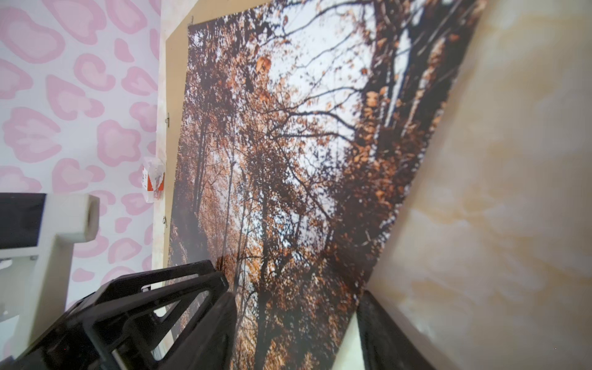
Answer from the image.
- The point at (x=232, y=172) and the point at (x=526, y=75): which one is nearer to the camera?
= point at (x=526, y=75)
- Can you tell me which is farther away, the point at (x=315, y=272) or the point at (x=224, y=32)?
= point at (x=224, y=32)
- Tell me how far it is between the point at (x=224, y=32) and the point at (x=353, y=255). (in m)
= 0.207
